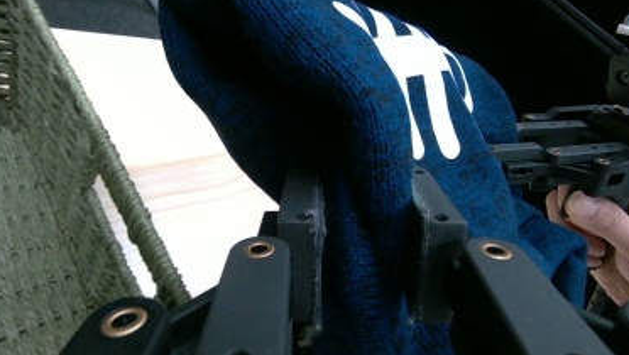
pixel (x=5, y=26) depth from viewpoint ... 25.6 cm
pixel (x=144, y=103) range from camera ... 39.1 cm
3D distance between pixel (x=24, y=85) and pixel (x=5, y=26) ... 4.1 cm
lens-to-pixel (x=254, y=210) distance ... 37.7 cm
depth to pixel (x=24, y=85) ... 26.2 cm
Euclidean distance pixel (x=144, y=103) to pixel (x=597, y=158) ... 39.3 cm
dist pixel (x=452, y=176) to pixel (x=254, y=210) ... 25.9 cm
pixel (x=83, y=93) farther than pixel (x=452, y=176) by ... 5.0 cm
